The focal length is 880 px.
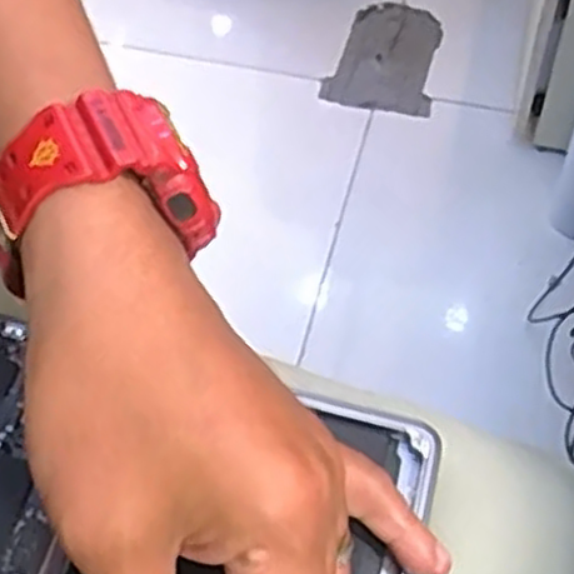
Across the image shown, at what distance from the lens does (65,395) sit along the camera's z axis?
0.233 m

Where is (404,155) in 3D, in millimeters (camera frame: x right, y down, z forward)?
(182, -202, 1366)

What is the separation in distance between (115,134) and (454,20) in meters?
1.500

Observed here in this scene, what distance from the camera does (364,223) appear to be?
4.502ft

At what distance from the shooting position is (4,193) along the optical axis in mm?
266

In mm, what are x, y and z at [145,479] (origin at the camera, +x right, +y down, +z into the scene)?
(-36, 49, 227)

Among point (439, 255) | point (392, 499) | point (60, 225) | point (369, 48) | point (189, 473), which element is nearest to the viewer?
point (189, 473)

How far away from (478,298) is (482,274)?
0.128ft

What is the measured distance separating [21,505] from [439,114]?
3.821 ft

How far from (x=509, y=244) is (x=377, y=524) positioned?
100.2 cm

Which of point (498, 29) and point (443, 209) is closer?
point (443, 209)

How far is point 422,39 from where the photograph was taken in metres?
1.457

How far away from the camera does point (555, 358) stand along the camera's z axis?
43.32 inches

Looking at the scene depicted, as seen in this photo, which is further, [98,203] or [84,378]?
[98,203]

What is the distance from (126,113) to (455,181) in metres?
1.104

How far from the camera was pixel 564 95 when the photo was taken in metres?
1.219

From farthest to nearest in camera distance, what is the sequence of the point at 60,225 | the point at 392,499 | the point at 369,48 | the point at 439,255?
the point at 369,48, the point at 439,255, the point at 392,499, the point at 60,225

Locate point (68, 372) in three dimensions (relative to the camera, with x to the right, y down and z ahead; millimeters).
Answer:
(-57, 22, 234)

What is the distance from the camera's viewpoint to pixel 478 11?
157.4cm

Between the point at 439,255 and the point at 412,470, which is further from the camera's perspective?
the point at 439,255

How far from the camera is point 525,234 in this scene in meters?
1.230

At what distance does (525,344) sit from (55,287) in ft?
3.153

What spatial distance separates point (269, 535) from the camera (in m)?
0.224
